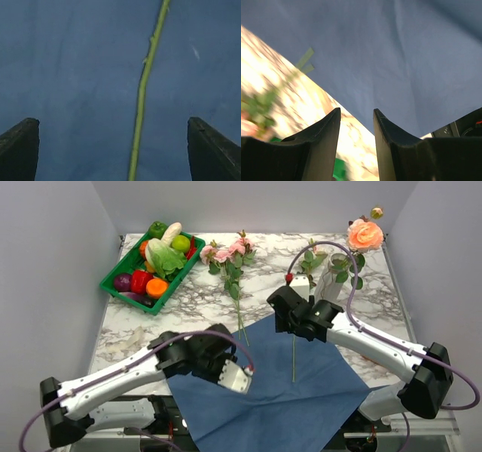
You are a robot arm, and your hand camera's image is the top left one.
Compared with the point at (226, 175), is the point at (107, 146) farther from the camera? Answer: Yes.
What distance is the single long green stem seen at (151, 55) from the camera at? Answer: About 11.4 inches.
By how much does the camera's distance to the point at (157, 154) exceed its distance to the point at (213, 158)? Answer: About 7.9 inches.
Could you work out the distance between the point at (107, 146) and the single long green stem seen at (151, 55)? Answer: About 3.3 inches.
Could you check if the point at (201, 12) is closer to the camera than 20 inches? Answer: Yes.
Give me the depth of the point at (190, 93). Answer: About 11.7 inches.
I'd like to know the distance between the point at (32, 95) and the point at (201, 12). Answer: About 6.0 inches.
